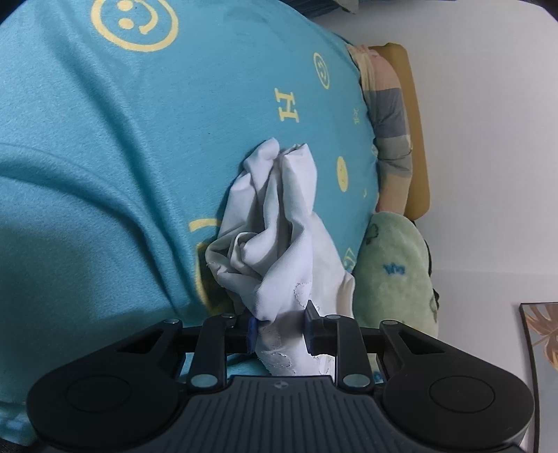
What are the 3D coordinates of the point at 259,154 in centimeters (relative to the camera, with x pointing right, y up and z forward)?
(-1.9, 7.7, 21.4)

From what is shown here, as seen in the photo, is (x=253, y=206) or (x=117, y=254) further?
(x=253, y=206)

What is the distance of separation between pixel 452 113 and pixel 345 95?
0.808 metres

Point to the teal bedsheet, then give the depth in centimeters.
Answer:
(122,156), 12.2 centimeters

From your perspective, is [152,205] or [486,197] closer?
[152,205]

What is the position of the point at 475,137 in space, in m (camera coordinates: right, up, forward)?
(0.911, 0.503, 0.898)

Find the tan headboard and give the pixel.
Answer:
[414, 146]

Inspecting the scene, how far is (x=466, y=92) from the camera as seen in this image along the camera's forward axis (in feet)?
2.653

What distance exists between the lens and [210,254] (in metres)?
0.163

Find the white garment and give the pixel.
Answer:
(279, 227)

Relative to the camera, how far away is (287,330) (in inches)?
5.48

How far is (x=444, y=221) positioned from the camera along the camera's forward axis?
119.3 cm

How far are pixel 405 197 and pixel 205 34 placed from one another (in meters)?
0.866

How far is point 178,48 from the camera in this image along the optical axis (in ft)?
0.468

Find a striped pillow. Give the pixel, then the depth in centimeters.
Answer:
(390, 122), 69.6 centimeters

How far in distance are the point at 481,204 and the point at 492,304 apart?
515 millimetres

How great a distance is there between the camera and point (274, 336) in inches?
5.44

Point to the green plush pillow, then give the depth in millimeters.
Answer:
[394, 264], 549 millimeters

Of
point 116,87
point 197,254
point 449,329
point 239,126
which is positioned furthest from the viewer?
point 449,329

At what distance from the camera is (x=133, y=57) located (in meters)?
0.114

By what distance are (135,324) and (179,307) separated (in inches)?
1.31

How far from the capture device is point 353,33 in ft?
2.871
